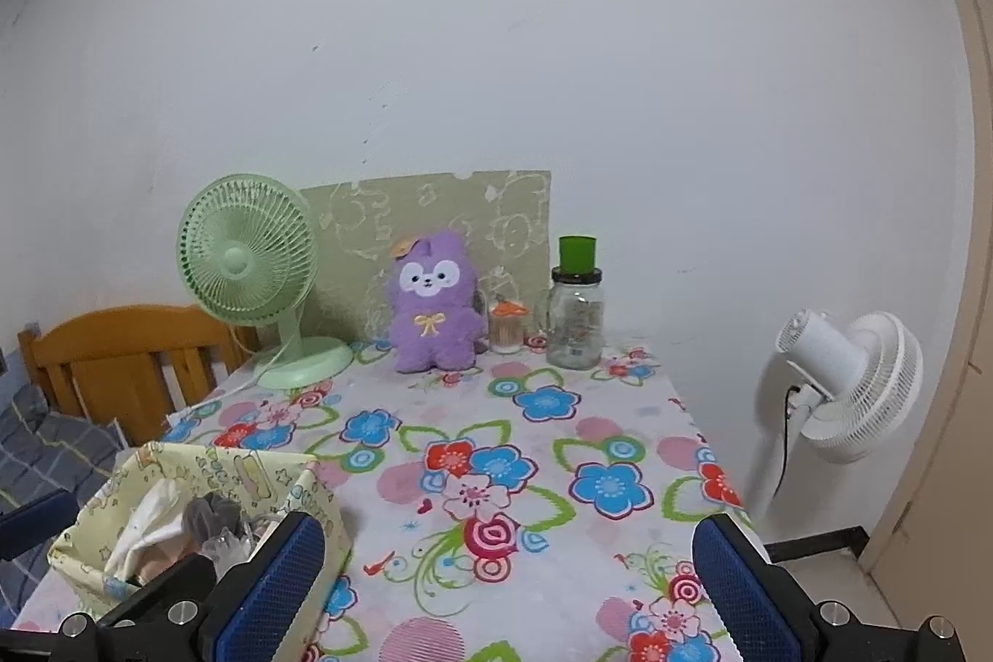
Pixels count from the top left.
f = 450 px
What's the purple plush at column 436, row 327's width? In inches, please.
4.8 inches.

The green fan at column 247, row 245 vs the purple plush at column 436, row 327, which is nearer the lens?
The green fan.

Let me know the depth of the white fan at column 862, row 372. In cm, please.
56.6 centimetres.

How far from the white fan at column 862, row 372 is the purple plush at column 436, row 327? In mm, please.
695 millimetres.

